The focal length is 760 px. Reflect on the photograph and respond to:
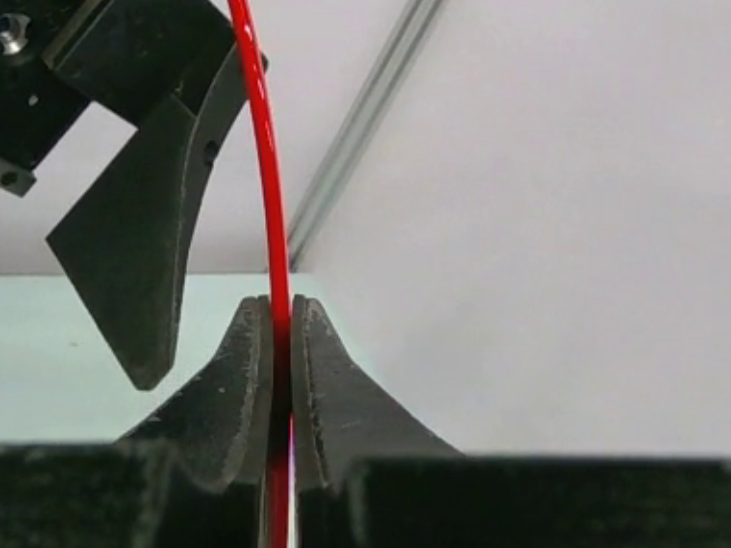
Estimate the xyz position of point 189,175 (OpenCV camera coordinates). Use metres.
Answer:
(-0.058, -0.032, 0.242)

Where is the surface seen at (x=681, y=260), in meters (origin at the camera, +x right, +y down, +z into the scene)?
(0.279, -0.013, 0.698)

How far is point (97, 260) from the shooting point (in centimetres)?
24.2

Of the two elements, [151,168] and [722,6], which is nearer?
[151,168]

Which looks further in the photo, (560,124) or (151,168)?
(560,124)

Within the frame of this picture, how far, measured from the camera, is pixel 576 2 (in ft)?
2.519

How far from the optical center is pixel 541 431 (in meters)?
0.806

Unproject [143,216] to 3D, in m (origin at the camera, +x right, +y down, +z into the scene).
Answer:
(-0.073, -0.019, 0.241)

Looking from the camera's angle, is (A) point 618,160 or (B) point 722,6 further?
(A) point 618,160

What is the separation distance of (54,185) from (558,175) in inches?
21.53

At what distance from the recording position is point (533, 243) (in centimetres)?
81.2

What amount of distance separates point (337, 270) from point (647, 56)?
48.6 cm

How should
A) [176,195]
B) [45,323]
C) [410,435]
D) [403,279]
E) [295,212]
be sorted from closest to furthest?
1. [410,435]
2. [176,195]
3. [45,323]
4. [403,279]
5. [295,212]

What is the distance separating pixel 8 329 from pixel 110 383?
0.391 ft

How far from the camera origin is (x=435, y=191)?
913mm

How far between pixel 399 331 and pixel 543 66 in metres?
0.360

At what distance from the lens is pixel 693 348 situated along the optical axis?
69.3cm

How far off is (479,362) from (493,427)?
0.235 feet

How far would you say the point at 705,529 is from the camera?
0.035 meters

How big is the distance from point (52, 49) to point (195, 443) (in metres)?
0.191

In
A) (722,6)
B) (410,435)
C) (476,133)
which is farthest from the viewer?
(476,133)

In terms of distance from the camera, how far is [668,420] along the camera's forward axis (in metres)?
0.710

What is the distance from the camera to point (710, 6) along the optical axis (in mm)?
672
